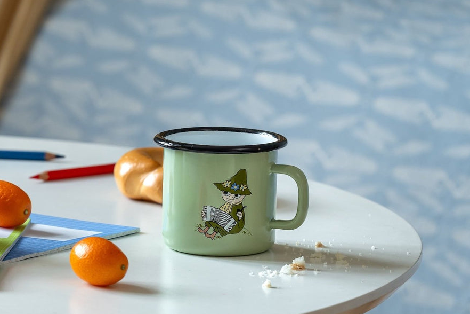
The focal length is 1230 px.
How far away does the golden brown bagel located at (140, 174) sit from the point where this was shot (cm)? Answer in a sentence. From where the picture was taken, the golden brown bagel located at (140, 174) is about 78.8 cm away.
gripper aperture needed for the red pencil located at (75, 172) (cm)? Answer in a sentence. To grasp the red pencil located at (75, 172), the gripper must open about 0.7 cm.
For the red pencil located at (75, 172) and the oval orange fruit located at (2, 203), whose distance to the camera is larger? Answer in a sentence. When the red pencil located at (75, 172) and the oval orange fruit located at (2, 203) are compared by camera distance, the farther is the red pencil.
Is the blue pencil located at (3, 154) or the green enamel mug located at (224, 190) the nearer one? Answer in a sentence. Of the green enamel mug located at (224, 190) and the blue pencil located at (3, 154), the one nearer the lens is the green enamel mug.
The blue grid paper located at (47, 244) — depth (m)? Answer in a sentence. The blue grid paper located at (47, 244) lies at roughly 0.681 m from the camera.
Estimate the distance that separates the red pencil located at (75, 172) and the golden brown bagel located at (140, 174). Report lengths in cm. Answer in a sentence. Going straight from the red pencil located at (75, 172) to the golden brown bagel located at (140, 174) covers 8.2 cm.
